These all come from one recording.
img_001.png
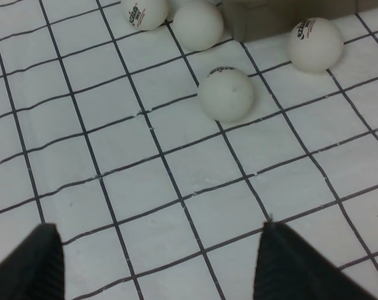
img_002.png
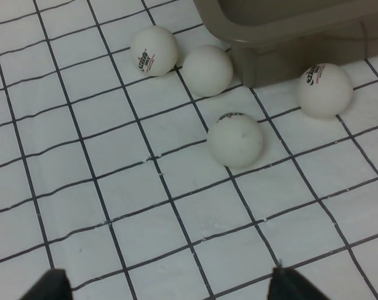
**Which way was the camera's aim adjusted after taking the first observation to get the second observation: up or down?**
up

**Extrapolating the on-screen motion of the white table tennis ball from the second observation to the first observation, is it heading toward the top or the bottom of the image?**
the top

